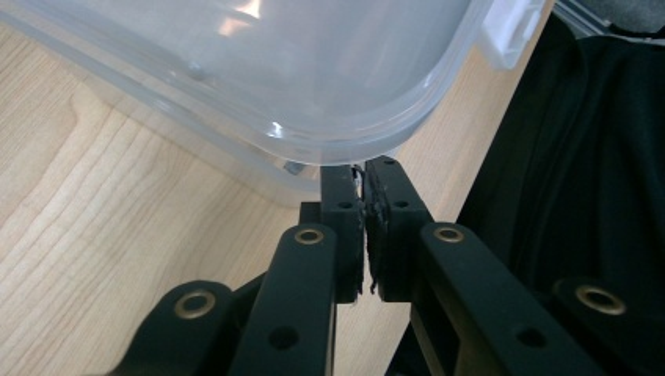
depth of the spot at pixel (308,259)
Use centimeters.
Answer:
6.9 centimeters
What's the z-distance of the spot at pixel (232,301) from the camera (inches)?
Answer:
2.4 inches
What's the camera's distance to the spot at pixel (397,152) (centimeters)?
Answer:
24.1 centimeters
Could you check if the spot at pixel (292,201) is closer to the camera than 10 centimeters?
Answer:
no
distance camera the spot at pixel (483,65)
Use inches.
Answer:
10.5 inches
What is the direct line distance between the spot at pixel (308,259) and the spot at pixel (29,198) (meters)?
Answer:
0.213 meters
